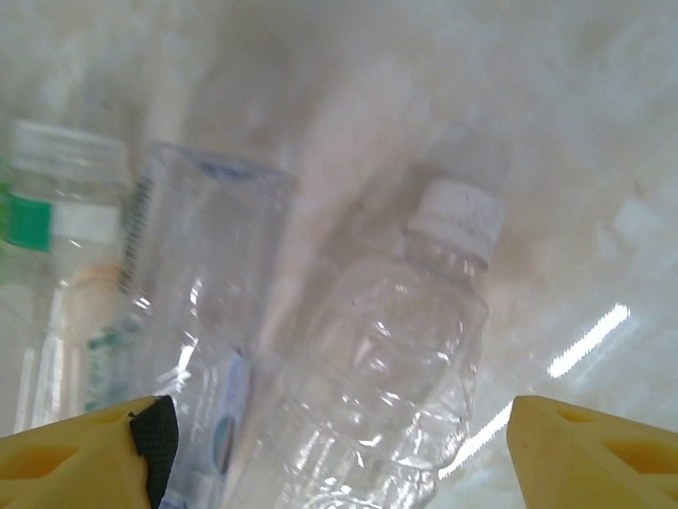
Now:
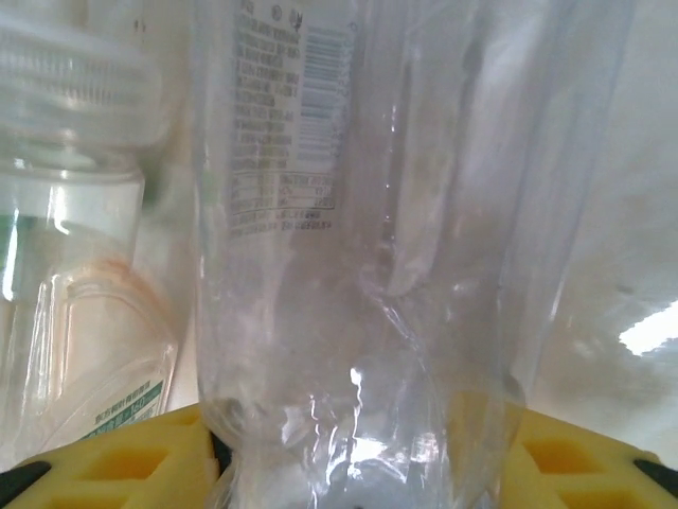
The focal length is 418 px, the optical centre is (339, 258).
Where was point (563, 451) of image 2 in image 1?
on the gripper
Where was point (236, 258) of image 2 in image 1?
[166, 225]
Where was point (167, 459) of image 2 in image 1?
on the gripper
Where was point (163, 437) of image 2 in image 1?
on the gripper
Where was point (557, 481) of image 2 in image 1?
on the gripper
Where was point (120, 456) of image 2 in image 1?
on the gripper
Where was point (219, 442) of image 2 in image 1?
on the gripper
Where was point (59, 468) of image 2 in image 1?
on the gripper
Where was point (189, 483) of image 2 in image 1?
on the gripper
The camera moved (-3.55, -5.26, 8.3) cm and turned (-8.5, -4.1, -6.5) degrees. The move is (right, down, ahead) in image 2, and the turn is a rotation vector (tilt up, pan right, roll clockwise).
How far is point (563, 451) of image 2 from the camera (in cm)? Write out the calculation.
Same point in image 1: it moves with the camera, so can't triangulate
Depth ≈ 7.0 cm
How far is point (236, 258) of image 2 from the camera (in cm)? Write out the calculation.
Same point in image 1: (166, 225)
Lens distortion: small
Without the rotation = (166, 225) rotated by (8.5, 4.1, 6.5) degrees = (204, 145)
Parallax in y = 145 − 258 = -113 px
Pixels from centre = 145 − 258 = -113 px
Depth = (focal length × move down − pixels from centre × move ahead) ÷ parallax = (418 × (-5.26) − (-113) × 8.3) ÷ (-113) = (-2198.68 − (-937.9)) ÷ (-113) = -1260.78 ÷ (-113) = 11.2 cm
